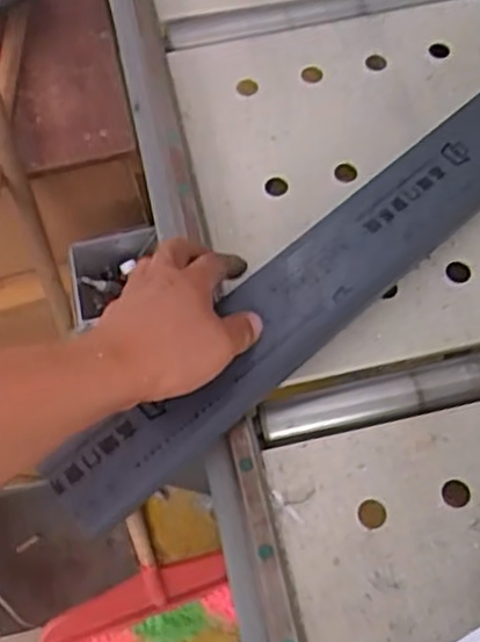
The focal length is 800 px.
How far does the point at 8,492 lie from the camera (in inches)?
54.32

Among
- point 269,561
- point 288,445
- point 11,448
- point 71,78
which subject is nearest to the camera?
point 11,448

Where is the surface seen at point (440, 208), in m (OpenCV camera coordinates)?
(0.152, -0.085, 0.609)

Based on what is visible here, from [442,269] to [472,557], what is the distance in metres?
0.223

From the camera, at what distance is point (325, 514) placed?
1.776ft

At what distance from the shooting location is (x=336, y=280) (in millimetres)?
576

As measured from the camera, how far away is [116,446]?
1.751 feet

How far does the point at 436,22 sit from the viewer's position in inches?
29.80

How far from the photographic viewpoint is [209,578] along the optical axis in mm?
1203

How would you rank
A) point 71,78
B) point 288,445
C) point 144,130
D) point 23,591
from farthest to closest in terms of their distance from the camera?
point 23,591 → point 71,78 → point 144,130 → point 288,445

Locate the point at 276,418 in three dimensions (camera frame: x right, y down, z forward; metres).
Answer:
(0.027, 0.071, 0.584)

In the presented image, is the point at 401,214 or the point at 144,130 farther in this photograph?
the point at 144,130

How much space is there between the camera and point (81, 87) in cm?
86.1

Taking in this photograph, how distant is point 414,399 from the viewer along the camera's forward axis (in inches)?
22.90

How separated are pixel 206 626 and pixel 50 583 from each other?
0.281 m

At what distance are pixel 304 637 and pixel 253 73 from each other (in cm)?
48.8

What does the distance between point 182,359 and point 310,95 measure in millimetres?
353

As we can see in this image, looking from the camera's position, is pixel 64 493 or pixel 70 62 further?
pixel 70 62

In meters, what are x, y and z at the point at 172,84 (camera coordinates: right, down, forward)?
(-0.060, -0.209, 0.726)

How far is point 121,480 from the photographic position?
0.524 meters

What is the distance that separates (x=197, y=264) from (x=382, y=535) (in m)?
0.223

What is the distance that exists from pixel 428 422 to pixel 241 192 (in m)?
0.250

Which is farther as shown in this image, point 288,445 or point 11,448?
point 288,445
